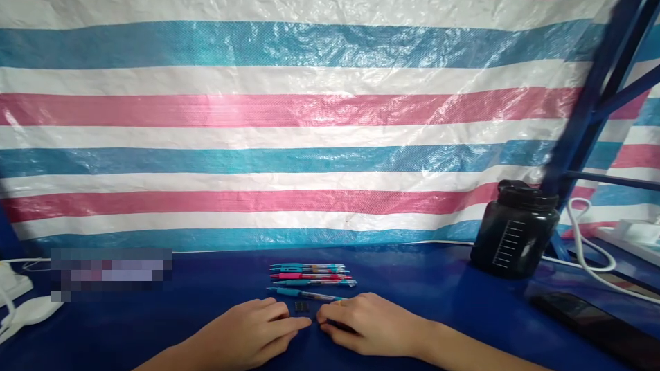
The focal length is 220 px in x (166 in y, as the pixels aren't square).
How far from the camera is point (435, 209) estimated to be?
0.544m

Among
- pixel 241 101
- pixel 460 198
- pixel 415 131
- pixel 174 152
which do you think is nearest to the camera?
pixel 241 101

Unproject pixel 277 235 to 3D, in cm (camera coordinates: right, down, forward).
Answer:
(-13.3, 16.6, 55.3)

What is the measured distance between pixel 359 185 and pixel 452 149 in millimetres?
215

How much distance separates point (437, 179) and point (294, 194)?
1.039 ft

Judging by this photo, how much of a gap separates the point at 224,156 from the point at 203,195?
0.476 ft

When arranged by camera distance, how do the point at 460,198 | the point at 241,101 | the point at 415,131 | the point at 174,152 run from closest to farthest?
the point at 241,101, the point at 174,152, the point at 415,131, the point at 460,198

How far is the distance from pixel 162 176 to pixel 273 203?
0.265 m

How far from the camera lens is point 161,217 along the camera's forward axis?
48.9 centimetres

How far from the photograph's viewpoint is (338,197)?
21.06 inches

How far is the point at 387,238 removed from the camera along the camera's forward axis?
574 millimetres

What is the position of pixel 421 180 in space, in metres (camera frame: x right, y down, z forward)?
(0.195, -0.015, 0.513)

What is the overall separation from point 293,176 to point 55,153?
1.633 feet

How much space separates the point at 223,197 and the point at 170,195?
0.402 ft

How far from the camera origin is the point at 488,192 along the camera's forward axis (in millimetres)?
606

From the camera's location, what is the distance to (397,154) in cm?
51.7

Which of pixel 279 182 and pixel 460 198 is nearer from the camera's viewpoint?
pixel 279 182

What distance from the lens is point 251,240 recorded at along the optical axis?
544mm

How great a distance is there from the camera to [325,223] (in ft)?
1.810

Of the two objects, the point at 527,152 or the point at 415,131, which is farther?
the point at 527,152

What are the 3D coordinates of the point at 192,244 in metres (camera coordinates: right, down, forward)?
(-0.350, 0.202, 0.534)

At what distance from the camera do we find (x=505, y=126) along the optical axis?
0.479 meters

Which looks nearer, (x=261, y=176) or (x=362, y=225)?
(x=261, y=176)
